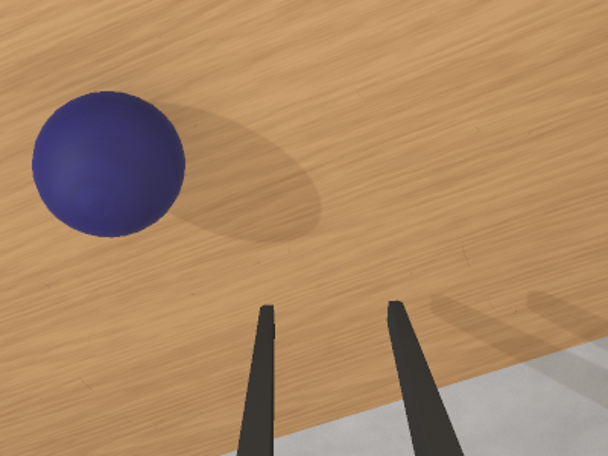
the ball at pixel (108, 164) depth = 14.5 centimeters
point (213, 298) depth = 22.5 centimeters
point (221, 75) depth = 17.3 centimeters
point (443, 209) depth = 20.9 centimeters
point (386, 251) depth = 21.8 centimeters
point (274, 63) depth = 17.2 centimeters
